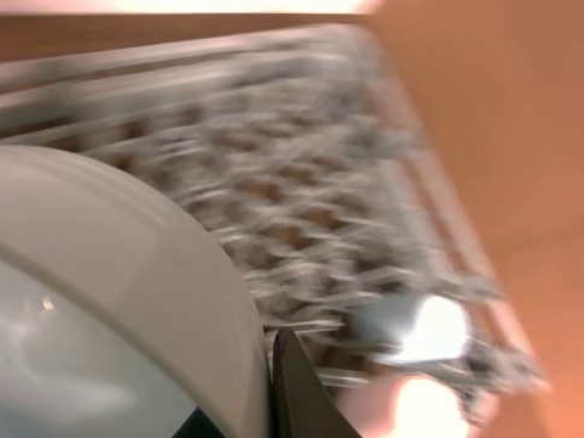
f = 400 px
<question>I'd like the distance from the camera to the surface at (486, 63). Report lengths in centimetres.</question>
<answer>51.2 cm.</answer>
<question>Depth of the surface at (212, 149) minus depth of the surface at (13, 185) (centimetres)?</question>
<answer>33.6 cm.</answer>
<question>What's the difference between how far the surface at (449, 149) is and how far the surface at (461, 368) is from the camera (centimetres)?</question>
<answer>9.5 cm.</answer>
